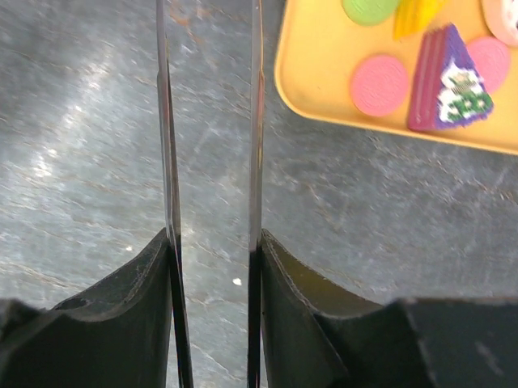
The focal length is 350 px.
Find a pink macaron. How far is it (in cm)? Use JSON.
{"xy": [380, 81], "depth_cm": 26.3}
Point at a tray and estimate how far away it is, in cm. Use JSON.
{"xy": [325, 44], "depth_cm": 25.9}
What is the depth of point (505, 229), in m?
0.316
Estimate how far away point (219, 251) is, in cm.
30.1
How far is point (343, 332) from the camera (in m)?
0.046
